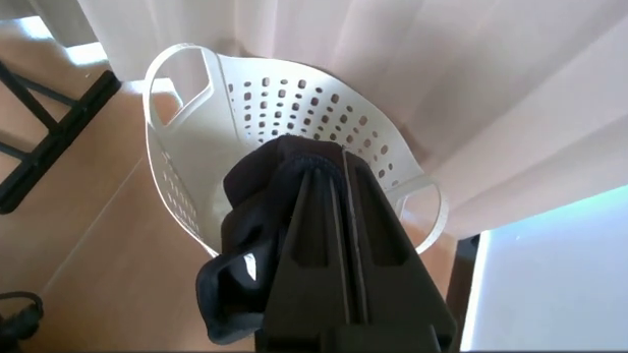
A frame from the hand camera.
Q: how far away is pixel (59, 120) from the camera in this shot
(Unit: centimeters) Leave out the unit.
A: 80.0
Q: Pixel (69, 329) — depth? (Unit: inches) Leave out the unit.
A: 25.4
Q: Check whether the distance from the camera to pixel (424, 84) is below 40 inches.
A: yes
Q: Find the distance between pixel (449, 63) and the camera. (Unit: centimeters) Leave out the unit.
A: 46.3
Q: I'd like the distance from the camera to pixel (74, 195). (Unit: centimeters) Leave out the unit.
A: 74.2
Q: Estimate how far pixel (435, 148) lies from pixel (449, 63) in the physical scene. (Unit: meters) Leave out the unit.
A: 0.186
